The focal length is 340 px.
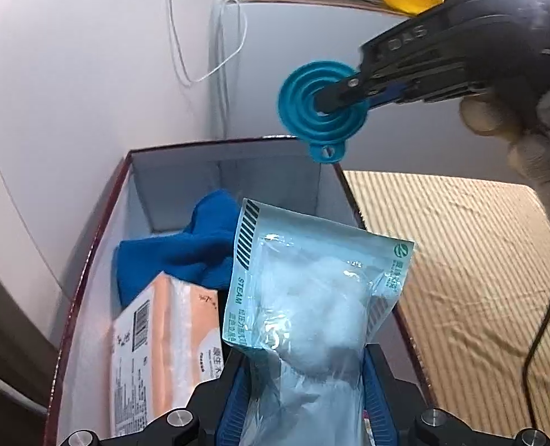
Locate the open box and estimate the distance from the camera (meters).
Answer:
(225, 169), 0.378 meters

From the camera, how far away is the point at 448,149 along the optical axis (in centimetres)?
86.0

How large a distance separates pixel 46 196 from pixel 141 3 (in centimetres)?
22.5

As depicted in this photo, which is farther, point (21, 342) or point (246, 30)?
point (246, 30)

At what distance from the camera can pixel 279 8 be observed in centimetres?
65.0

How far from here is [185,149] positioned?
1.153ft

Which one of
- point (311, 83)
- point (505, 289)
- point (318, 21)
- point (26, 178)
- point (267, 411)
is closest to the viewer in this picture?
point (267, 411)

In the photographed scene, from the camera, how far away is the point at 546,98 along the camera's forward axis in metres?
0.11

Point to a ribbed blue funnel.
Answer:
(298, 112)

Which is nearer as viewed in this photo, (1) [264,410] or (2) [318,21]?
(1) [264,410]

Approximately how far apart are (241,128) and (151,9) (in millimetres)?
547

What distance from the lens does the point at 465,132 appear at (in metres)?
0.82

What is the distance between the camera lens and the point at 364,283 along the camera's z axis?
125 mm

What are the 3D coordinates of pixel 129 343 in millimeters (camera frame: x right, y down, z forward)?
(-89, 69, 182)

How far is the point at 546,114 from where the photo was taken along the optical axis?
0.368 feet

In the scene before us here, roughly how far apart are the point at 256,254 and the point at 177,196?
26.5 centimetres

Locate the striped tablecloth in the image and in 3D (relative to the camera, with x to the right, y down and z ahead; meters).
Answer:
(507, 285), at (0.257, 0.063, 0.312)

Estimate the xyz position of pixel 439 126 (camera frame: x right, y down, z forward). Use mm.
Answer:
(431, -272, 817)

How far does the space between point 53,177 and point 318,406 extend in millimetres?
184

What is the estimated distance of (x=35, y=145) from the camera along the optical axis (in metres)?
0.15
